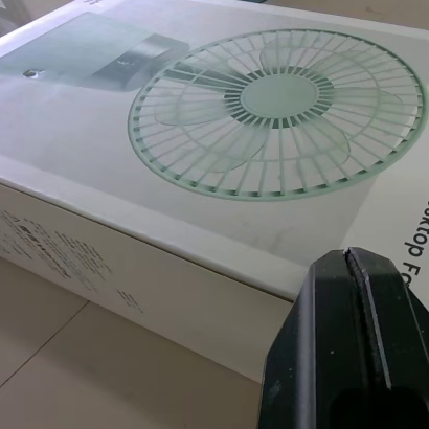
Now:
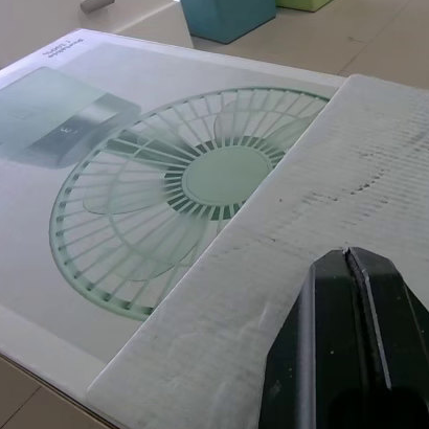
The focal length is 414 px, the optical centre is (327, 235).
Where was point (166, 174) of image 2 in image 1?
[225, 95]
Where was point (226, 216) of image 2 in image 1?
[285, 125]
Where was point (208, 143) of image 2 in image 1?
[258, 72]
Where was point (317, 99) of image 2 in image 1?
[350, 38]
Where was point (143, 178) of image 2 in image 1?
[205, 98]
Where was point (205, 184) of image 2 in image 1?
[262, 102]
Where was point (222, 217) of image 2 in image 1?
[281, 126]
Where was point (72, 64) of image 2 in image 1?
[115, 10]
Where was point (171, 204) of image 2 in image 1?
[234, 117]
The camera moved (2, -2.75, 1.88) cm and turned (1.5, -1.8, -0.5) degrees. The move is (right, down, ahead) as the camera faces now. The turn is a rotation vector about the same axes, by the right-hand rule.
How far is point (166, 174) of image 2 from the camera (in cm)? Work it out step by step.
Same point in image 1: (225, 95)
Lens distortion: small
Without the rotation = (225, 95) rotated by (-1.5, 1.8, 0.5) degrees = (241, 107)
Disparity in x = 241 - 166 = 75 px
Pixels from centre = 241 - 327 = -86 px
Depth = (focal length * move right - pixels from centre * move ahead) / disparity = (414 * 2 - (-86) * 1.88) / 75 = (828 - (-161.68)) / 75 = 989.68 / 75 = 13.2 cm
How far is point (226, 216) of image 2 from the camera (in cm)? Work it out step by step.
Same point in image 1: (285, 125)
Lens distortion: small
Without the rotation = (285, 125) rotated by (-1.5, 1.8, 0.5) degrees = (299, 136)
Disparity in y = 136 - 216 = -80 px
Pixels from centre = 136 - 235 = -99 px
Depth = (focal length * move down - pixels from centre * move ahead) / disparity = (414 * (-2.75) - (-99) * 1.88) / (-80) = (-1138.5 - (-186.12)) / (-80) = -952.38 / (-80) = 11.9 cm
